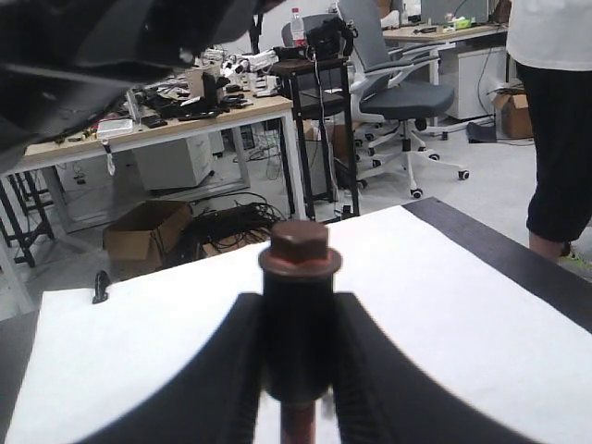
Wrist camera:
Measured from the camera, pixel (x=161, y=29) is 17.9 centimeters away.
Seen from the camera, pixel (x=321, y=261) lies at a depth of 10.7 centimeters.
Looking at pixel (x=403, y=55) and pixel (x=567, y=369), what sits nearer the lens is pixel (x=567, y=369).
